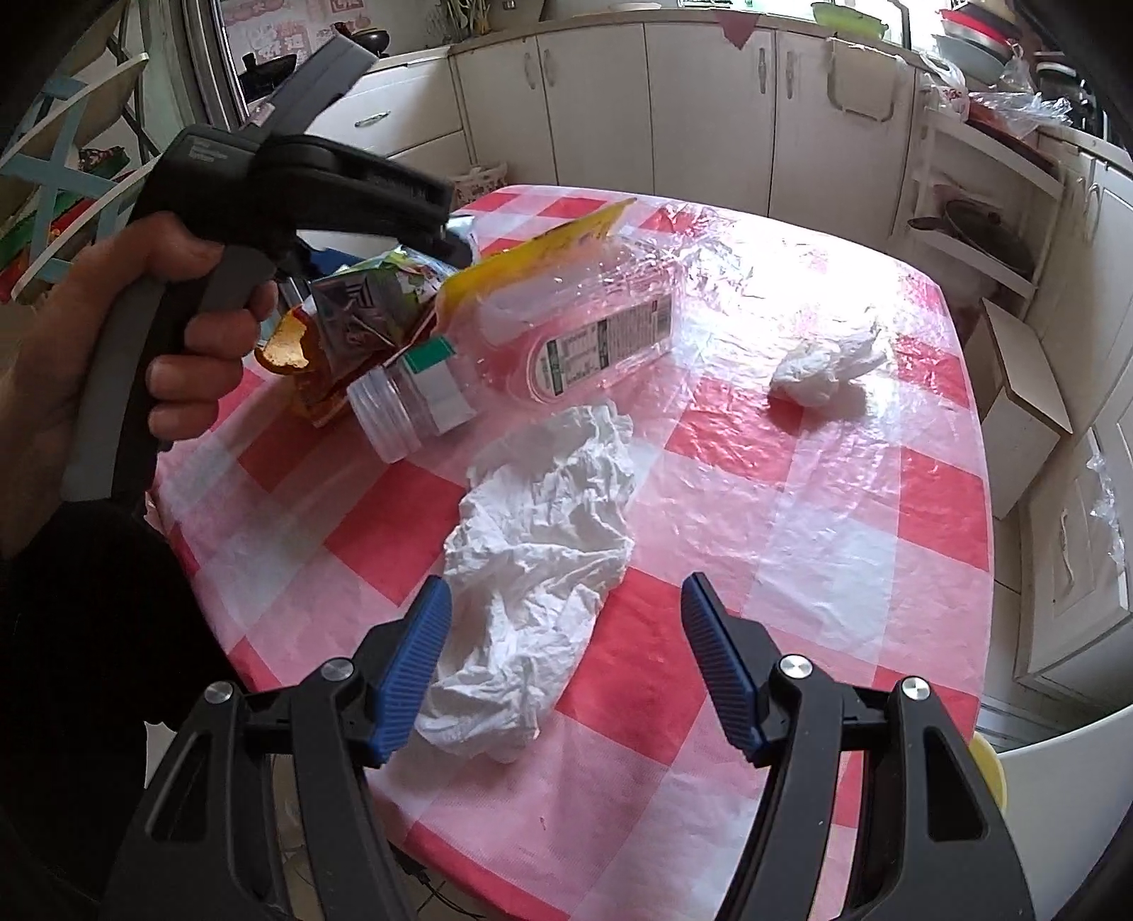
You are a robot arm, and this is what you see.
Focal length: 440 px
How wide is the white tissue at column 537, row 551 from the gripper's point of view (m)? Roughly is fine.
approx. 0.05 metres

